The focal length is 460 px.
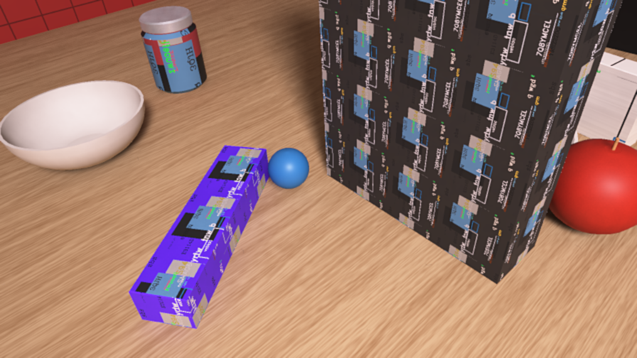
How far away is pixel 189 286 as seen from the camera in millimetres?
317

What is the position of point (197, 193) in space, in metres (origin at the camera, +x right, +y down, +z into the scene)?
(-0.104, 0.013, 0.396)

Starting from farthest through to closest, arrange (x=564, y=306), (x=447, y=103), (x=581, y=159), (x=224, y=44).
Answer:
(x=224, y=44) → (x=581, y=159) → (x=564, y=306) → (x=447, y=103)

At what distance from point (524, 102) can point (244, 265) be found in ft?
0.787

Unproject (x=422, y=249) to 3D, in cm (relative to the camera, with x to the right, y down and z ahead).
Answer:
(8.6, 5.8, 37.8)

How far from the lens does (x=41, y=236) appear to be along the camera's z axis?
412 mm

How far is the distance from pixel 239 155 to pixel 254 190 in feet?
0.132

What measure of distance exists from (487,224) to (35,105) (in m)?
0.495

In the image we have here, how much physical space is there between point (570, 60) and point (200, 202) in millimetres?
286

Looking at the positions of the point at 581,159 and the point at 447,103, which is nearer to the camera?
the point at 447,103

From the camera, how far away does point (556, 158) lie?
302 mm

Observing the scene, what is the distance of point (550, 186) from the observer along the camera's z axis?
1.063 feet

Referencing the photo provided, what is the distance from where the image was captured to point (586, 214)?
34.9 cm

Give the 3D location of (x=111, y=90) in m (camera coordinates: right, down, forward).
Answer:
(-0.246, -0.105, 0.546)

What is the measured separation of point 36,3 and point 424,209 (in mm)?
796

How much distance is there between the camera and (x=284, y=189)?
44.8 cm

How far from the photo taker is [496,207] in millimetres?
312

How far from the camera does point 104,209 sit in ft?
1.436

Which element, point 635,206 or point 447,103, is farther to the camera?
point 635,206

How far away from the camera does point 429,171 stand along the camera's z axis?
0.346 m

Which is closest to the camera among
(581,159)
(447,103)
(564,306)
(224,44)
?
(447,103)

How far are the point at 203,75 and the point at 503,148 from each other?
17.69 inches

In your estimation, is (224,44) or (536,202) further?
(224,44)
